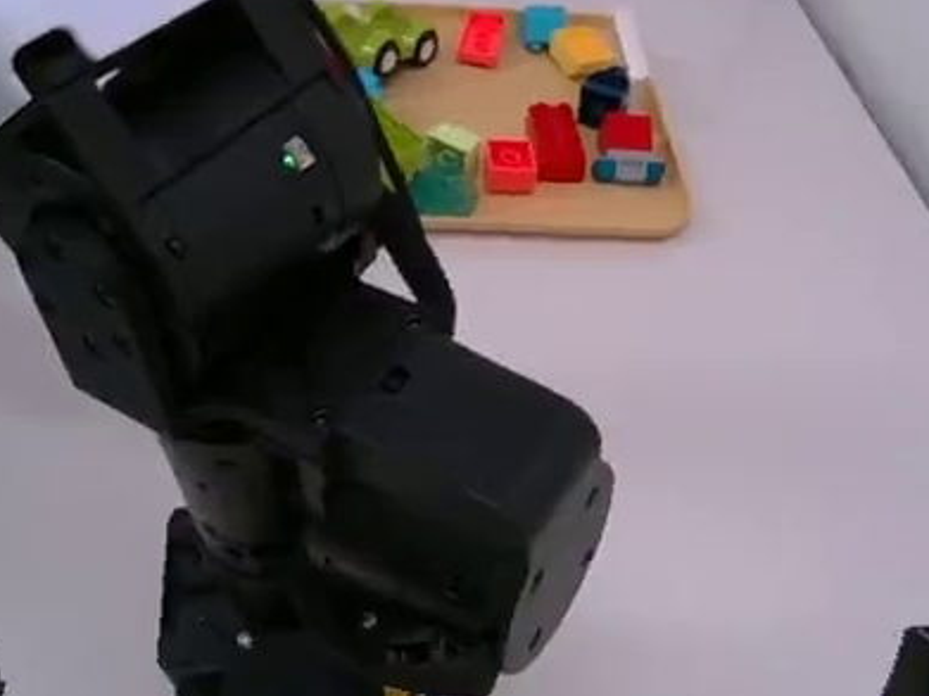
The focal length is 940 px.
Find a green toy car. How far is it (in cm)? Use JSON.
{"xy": [383, 36], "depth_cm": 67.5}
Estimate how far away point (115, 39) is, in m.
0.179
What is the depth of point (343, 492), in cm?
21.3
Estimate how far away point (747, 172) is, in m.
0.676
